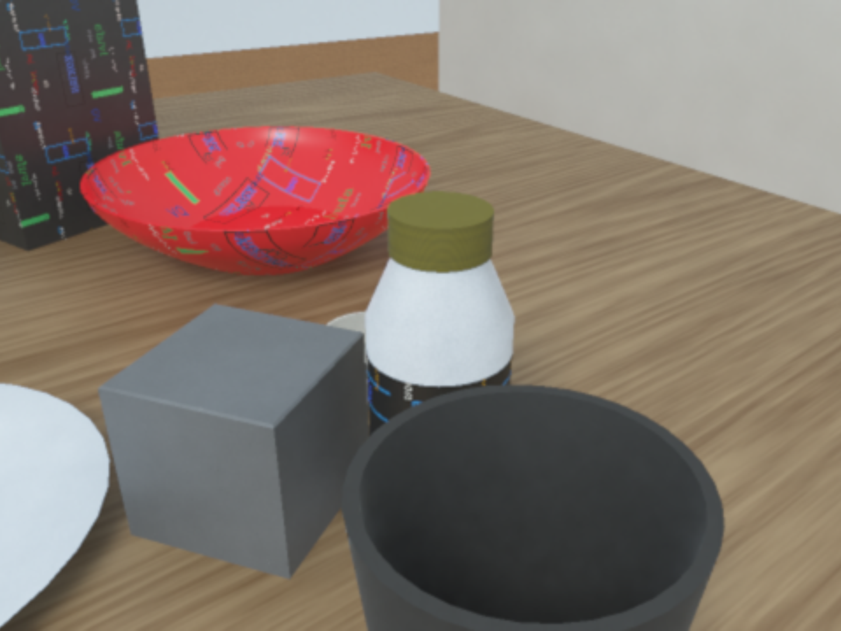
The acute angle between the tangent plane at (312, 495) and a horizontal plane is 90°.
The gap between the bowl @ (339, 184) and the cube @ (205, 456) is 0.09 metres.
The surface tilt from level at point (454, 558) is 83°.
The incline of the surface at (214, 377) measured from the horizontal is 0°.
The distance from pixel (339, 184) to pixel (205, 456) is 0.31 metres.
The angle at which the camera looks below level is 28°.
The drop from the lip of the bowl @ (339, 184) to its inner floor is 0.04 metres.
